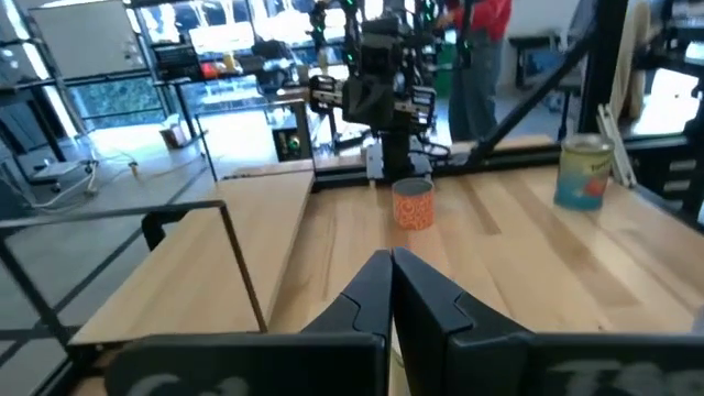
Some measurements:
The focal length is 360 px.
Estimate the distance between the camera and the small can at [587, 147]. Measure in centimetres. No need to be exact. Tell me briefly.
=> Maybe 50 centimeters.
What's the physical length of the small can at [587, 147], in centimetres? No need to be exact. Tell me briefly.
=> Around 11 centimeters long.
